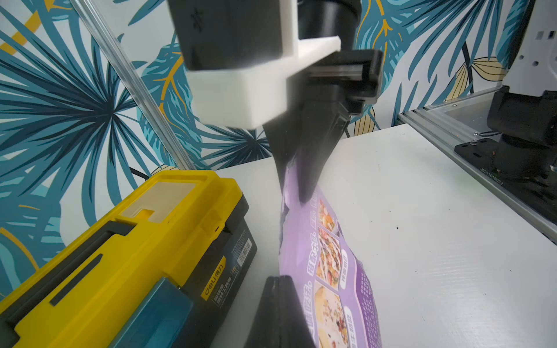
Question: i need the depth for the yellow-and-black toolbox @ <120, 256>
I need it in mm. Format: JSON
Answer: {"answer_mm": 205}

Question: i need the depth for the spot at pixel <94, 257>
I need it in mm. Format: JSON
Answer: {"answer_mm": 218}

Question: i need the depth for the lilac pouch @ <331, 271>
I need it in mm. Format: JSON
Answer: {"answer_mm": 152}

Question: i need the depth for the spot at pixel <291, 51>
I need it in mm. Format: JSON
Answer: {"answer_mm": 78}

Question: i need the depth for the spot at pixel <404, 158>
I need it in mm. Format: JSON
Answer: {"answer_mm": 464}

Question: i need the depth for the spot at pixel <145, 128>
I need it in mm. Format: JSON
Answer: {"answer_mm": 588}

